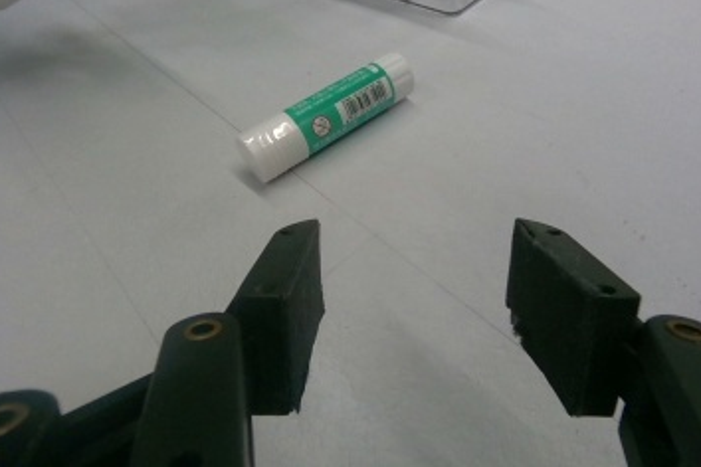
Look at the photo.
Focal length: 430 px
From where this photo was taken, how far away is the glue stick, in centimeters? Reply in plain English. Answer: The glue stick sits 20.1 centimetres from the camera.
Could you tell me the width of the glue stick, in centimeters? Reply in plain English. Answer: The width of the glue stick is 2.3 centimetres.
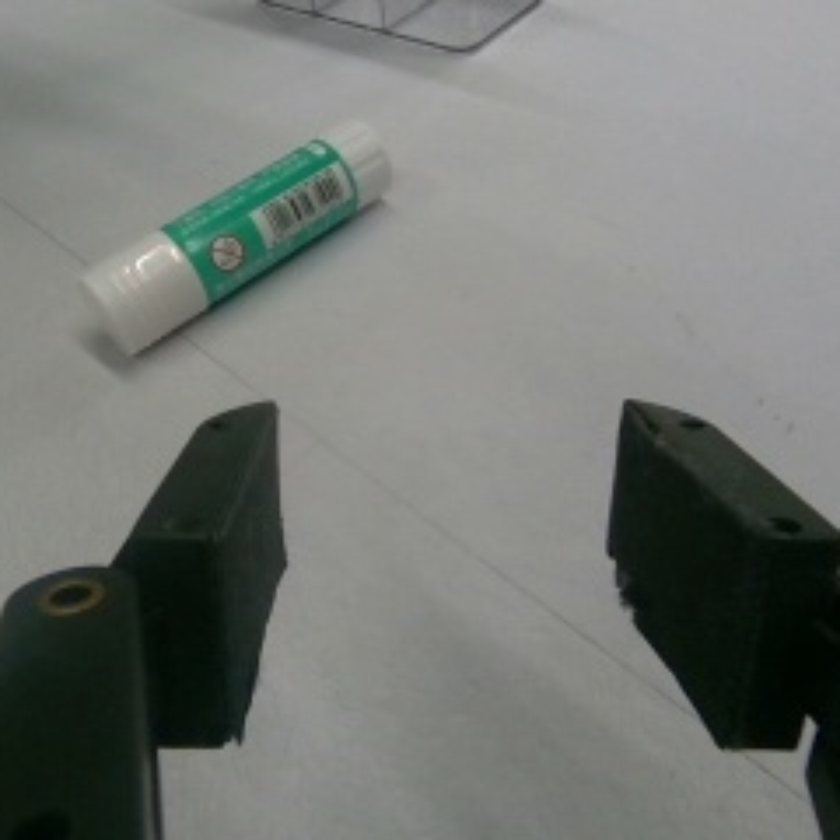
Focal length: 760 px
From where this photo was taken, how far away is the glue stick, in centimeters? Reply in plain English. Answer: The glue stick sits 20.0 centimetres from the camera.
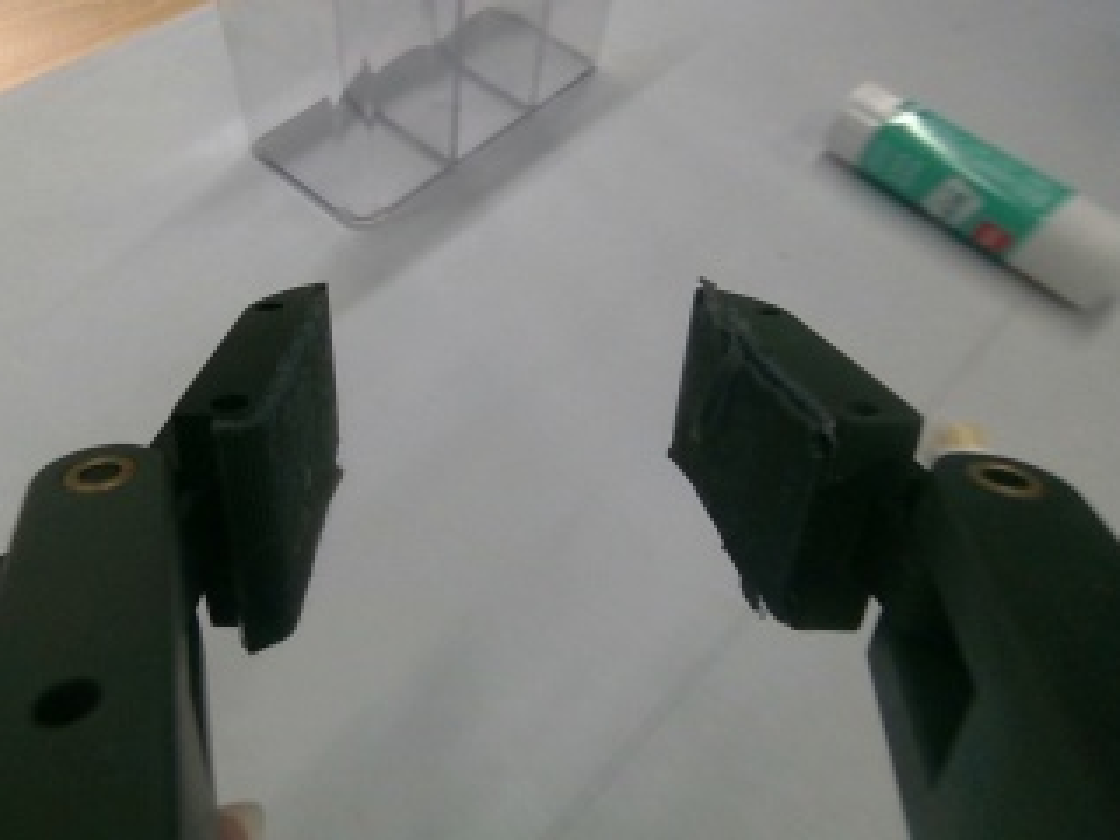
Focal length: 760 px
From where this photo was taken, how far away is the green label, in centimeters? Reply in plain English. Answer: The green label sits 22.9 centimetres from the camera.
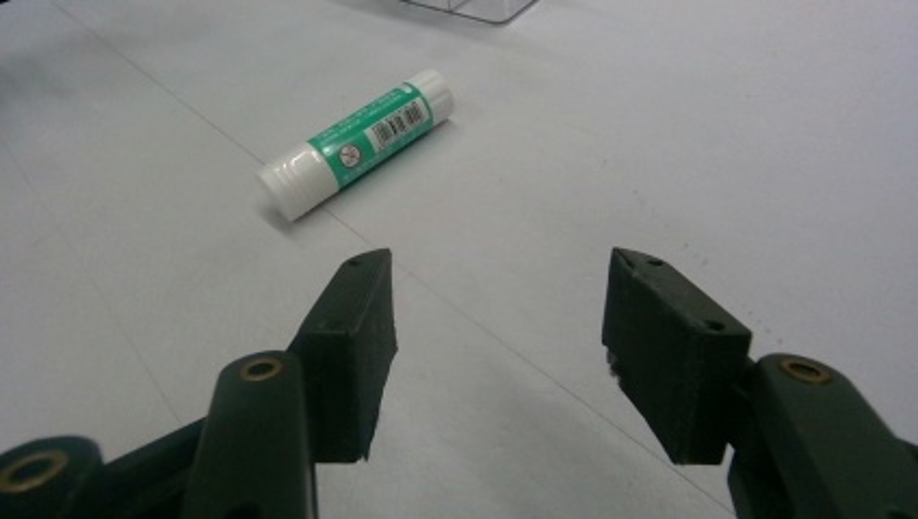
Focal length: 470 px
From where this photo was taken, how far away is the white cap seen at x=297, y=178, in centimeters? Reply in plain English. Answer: The white cap seen at x=297, y=178 sits 19.5 centimetres from the camera.
